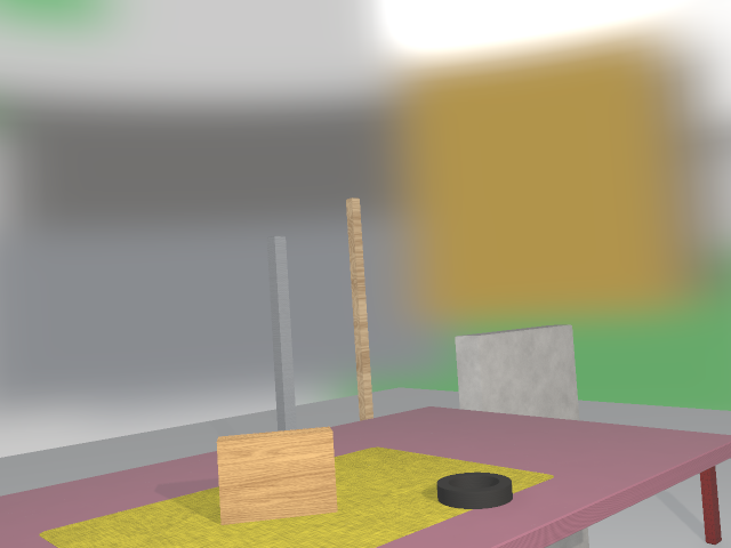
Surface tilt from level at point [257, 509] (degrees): 90
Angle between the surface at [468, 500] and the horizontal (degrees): 90
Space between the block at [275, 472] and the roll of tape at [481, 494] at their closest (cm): 15.1
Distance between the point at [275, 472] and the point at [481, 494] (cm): 29.5
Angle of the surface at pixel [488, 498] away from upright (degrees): 0
